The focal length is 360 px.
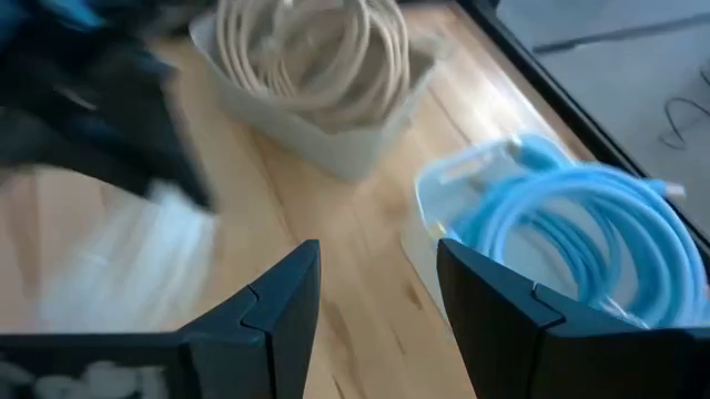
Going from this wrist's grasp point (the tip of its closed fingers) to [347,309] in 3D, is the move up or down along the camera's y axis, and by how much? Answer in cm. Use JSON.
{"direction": "down", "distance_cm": 7.1}

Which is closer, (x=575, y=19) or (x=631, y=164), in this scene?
(x=631, y=164)

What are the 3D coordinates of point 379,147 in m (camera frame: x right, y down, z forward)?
(0.024, -0.044, 0.318)

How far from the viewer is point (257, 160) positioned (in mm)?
347

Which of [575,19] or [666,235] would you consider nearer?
[666,235]

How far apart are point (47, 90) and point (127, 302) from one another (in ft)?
0.56

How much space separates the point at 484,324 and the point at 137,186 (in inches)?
7.01

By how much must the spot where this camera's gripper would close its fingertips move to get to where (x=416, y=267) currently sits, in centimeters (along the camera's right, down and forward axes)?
(4.4, 4.1, 19.9)

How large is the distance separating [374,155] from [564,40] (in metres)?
2.32

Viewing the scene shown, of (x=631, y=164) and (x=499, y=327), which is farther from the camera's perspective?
(x=631, y=164)

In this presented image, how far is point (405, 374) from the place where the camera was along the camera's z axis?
0.27 meters

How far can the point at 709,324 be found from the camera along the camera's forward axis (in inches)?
8.69

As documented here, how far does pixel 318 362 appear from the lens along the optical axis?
0.872ft

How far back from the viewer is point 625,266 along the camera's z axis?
25.9cm

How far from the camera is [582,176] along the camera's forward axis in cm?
24.4

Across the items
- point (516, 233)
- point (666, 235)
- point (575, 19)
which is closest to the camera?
point (666, 235)

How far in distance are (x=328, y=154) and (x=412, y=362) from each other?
0.605 ft

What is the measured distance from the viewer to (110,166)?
7.04 inches

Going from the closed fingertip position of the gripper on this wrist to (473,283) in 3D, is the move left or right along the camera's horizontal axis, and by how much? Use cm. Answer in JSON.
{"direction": "right", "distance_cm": 1.9}

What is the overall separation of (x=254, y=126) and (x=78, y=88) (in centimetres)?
20.7

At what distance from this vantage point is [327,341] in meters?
0.27

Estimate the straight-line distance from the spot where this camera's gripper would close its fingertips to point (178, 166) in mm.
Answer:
128

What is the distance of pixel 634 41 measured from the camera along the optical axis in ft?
7.18

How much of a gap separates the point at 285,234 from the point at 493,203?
170 millimetres

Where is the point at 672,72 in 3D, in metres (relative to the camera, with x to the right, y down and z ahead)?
(1.854, -0.723, 2.071)

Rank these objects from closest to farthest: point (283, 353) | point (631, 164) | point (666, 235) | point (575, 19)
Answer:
point (283, 353)
point (666, 235)
point (631, 164)
point (575, 19)

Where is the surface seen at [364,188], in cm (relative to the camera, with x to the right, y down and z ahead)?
(1.1, -0.8, 34.8)
